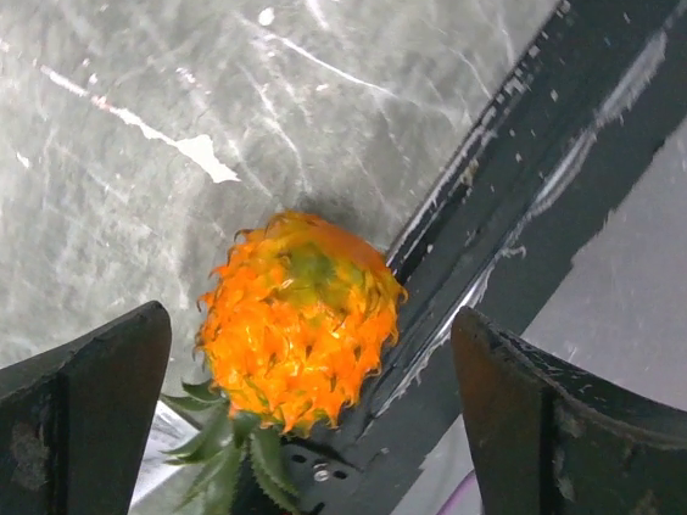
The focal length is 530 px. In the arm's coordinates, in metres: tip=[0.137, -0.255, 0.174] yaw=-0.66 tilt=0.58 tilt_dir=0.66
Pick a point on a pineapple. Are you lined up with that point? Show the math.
Pineapple: at (307, 294)
Where the gripper would land: (273, 185)
Gap right in the image ≈ 0.011 m
Gap up in the image ≈ -0.035 m
Image right, in the arm's axes = (cos(yaw), sin(yaw)) = (cos(-0.66), sin(-0.66)) = (0.790, -0.613)
Image up, in the arm's axes = (-sin(yaw), cos(yaw)) = (0.613, 0.790)
Move = gap right · image right + gap up · image up = 0.011 · (0.790, -0.613) + (-0.035) · (0.613, 0.790) = (-0.013, -0.034) m
New position = tip + move = (0.137, -0.255) + (-0.013, -0.034) = (0.124, -0.289) m
Length of the move = √((-0.013)² + (-0.034)²) = 0.036 m
Lined up (within 0.02 m)? 0.036 ≥ 0.02, so no
